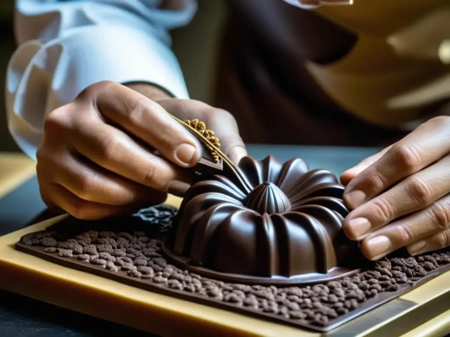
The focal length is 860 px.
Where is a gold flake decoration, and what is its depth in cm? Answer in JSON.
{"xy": [206, 135], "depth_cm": 57.7}
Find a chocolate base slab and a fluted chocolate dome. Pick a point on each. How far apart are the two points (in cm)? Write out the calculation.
Chocolate base slab: at (255, 280), depth ≈ 50.5 cm
Fluted chocolate dome: at (265, 226), depth ≈ 51.7 cm
Gap across the image ≈ 3.2 cm
Depth gap = 51.7 − 50.5 = 1.2 cm
Total distance = √(gap across the image² + depth gap²) = √(3.2² + 1.2²) = 3.4 cm
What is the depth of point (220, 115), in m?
0.647
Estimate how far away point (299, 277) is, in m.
0.510
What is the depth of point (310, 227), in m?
0.521
